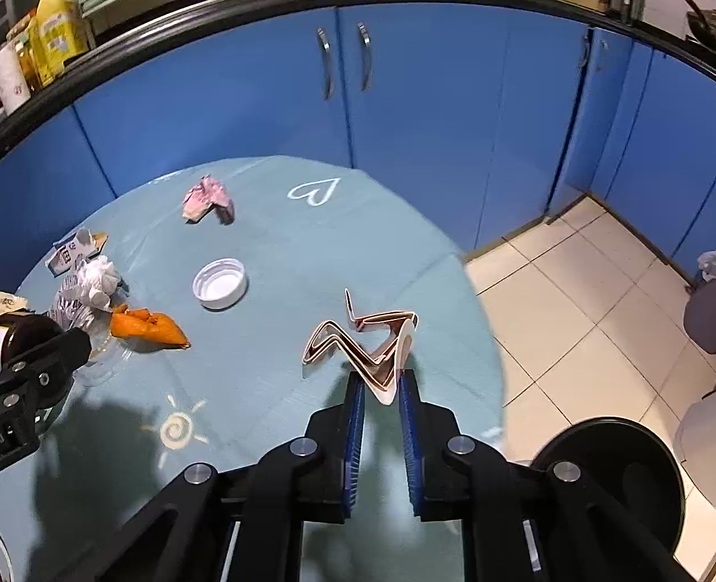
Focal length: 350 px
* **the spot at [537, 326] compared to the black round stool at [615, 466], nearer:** the black round stool at [615, 466]
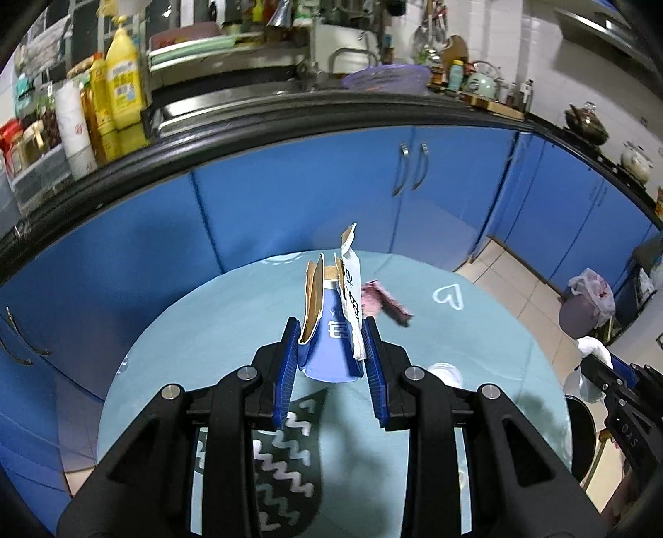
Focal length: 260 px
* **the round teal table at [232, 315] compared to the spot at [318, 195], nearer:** the round teal table at [232, 315]
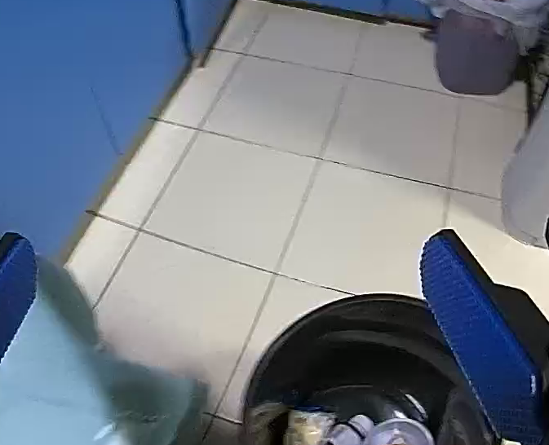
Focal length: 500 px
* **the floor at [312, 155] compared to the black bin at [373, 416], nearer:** the black bin
